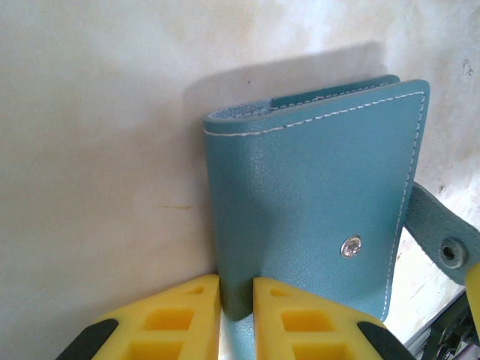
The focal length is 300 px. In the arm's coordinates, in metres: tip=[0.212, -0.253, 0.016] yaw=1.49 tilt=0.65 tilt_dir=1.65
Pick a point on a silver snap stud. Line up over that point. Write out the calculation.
Silver snap stud: pixel (352, 245)
Where the gripper would land: (237, 290)
Error right in the image ≈ 0.042 m
Error up in the image ≈ 0.007 m
Image right, in the arm's axes = (cos(yaw), sin(yaw)) = (cos(1.49), sin(1.49)) = (0.081, 0.997)
Image up, in the arm's axes = (-sin(yaw), cos(yaw)) = (-0.997, 0.081)
Move = error right * image right + error up * image up = 0.042 * (0.081, 0.997) + 0.007 * (-0.997, 0.081) = (-0.004, 0.042) m
Target = tip + move = (0.212, -0.253) + (-0.004, 0.042) = (0.208, -0.211) m
Distance to move = sqrt((-0.004)^2 + 0.042^2) = 0.042 m
Lined up already (within 0.02 m)? 0.042 >= 0.02, so no
